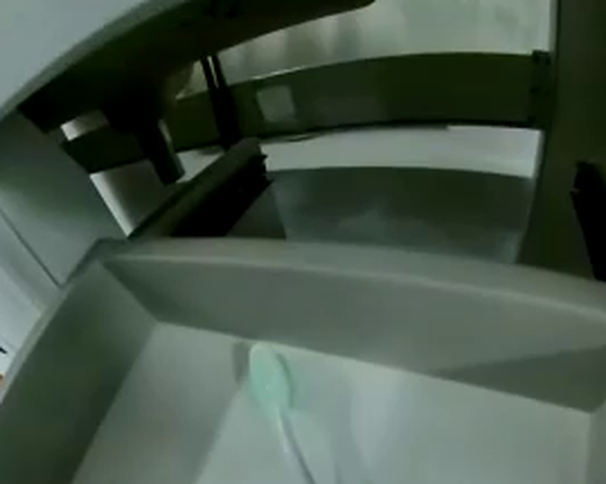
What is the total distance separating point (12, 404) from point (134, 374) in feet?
0.230

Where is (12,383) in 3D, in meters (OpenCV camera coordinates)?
(-0.140, 0.054, 0.125)

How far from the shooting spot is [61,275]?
16.9 centimetres

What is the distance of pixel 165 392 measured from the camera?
0.164 metres

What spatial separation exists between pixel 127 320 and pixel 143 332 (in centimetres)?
1.3

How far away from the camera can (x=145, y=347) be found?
0.192 meters

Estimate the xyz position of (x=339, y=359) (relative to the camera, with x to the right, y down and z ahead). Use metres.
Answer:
(0.017, 0.053, 0.150)

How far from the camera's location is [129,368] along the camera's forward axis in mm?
182

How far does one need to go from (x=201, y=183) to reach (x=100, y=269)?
12.4 cm

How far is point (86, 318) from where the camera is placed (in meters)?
0.165

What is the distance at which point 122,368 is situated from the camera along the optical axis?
0.584 feet

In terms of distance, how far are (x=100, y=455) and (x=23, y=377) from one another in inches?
2.36

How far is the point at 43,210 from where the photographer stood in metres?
0.162

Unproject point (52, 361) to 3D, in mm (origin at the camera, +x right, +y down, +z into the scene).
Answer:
(-129, 50, 145)

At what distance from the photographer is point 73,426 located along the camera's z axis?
14.6 cm

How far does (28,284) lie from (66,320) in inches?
1.38

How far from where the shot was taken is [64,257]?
171mm
